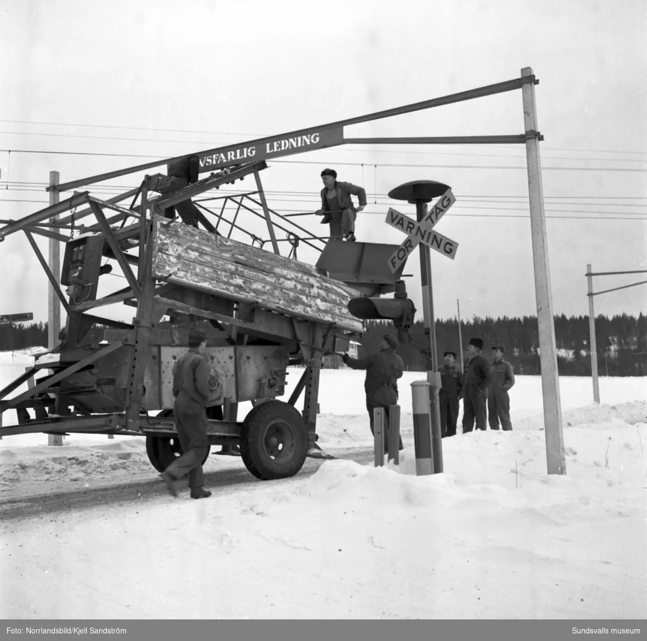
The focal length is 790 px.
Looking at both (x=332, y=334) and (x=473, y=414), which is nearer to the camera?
(x=332, y=334)

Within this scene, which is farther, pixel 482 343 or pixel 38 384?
pixel 482 343

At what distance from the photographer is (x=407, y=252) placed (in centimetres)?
790

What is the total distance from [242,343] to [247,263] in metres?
1.13

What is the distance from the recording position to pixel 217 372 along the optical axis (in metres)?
9.15

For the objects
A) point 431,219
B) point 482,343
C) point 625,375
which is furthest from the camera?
point 625,375

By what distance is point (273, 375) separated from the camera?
10.2m

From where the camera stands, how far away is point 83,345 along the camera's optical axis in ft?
32.1

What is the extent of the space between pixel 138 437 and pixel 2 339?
3597 millimetres

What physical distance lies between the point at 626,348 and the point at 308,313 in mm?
47246

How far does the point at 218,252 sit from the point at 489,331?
42967 mm

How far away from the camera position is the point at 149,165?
38.7 ft

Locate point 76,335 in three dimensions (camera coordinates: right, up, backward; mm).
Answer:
(-3172, -190, -10156)

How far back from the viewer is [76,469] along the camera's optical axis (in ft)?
40.0

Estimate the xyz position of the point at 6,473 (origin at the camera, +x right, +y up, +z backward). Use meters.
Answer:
(-4.62, -2.23, -11.52)

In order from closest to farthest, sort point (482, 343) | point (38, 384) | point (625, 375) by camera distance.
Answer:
point (38, 384), point (482, 343), point (625, 375)

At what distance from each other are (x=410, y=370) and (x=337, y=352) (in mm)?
51902

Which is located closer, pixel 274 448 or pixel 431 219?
pixel 431 219

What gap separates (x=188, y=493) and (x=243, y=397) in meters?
1.57

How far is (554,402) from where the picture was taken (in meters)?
8.29

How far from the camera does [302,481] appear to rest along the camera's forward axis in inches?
312

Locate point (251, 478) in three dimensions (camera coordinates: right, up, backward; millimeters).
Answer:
(-948, -2076, -10422)

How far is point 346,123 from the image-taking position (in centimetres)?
961
